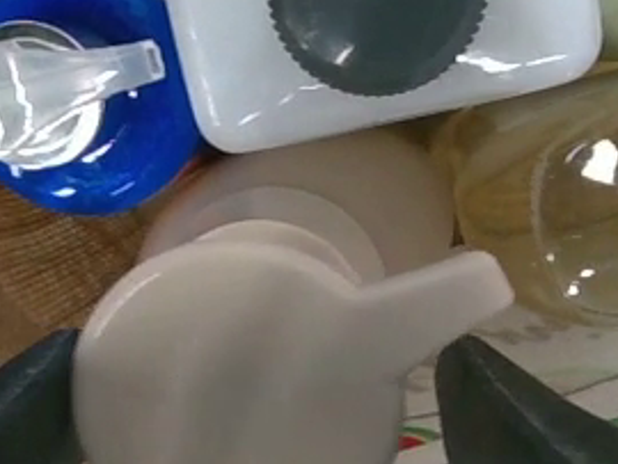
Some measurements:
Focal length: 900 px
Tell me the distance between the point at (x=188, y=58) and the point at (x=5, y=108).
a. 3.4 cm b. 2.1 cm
a. 3.4 cm
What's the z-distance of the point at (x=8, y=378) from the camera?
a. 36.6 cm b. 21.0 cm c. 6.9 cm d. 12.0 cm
d. 12.0 cm
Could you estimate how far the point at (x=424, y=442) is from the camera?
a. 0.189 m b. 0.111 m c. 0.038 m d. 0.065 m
a. 0.189 m
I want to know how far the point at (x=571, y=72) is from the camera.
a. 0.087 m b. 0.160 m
b. 0.160 m
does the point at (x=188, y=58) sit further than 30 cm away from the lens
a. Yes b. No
b. No
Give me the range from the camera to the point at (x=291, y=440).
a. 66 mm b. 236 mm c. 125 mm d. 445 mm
c. 125 mm
